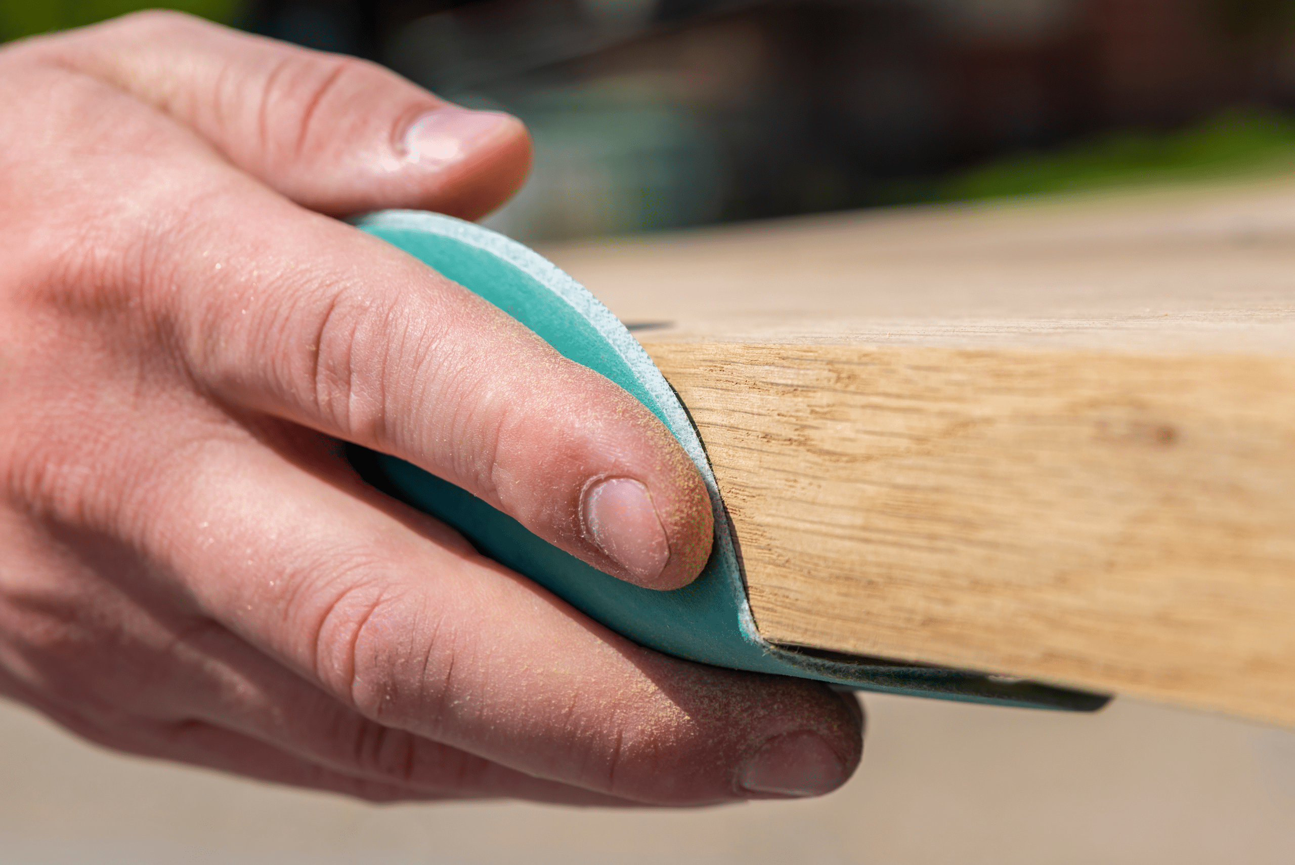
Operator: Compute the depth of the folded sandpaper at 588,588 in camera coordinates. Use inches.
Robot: 7.8
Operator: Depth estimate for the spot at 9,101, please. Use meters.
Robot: 0.242
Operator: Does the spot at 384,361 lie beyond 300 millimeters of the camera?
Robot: no
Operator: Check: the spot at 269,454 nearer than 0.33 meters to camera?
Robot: yes
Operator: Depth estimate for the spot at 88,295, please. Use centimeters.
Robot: 22.5
